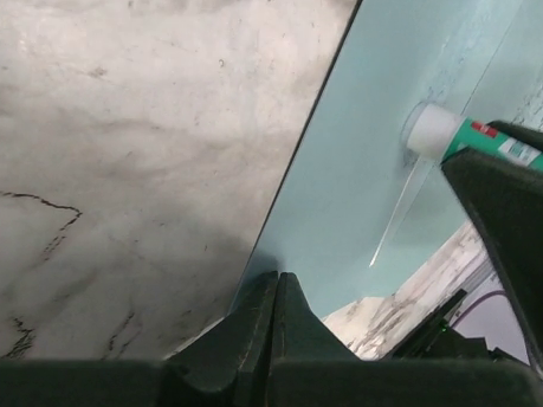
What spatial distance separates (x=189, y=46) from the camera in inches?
3.16

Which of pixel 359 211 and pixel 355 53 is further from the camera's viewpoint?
pixel 359 211

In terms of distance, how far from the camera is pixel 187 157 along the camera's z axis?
3.71 inches

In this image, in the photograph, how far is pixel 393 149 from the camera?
166 mm

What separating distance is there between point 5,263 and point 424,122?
0.431 ft

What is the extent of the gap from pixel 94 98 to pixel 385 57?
83 millimetres

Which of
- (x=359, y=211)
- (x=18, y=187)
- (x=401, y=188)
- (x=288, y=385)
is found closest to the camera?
(x=288, y=385)

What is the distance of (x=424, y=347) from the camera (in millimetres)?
516

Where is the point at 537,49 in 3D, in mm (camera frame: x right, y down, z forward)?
(136, -79, 231)

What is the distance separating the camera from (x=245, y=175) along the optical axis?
112 mm

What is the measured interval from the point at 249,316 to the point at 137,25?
62 mm

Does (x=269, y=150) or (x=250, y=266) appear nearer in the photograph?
(x=269, y=150)

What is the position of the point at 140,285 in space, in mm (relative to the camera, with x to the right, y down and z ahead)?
(-29, 19, 105)

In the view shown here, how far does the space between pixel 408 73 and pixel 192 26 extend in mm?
85

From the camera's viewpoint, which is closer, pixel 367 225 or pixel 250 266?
pixel 250 266

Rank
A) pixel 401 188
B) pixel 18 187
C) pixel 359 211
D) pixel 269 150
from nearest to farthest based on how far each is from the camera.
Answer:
pixel 18 187, pixel 269 150, pixel 359 211, pixel 401 188

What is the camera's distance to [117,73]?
0.074 m

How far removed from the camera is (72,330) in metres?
0.097

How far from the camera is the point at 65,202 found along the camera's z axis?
0.260ft

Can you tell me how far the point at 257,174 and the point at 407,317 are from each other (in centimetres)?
32.7

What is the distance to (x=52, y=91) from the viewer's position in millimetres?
68

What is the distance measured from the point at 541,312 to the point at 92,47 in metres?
0.153

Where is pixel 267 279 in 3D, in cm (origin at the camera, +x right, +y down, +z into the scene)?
(-0.1, 2.2, 13.5)
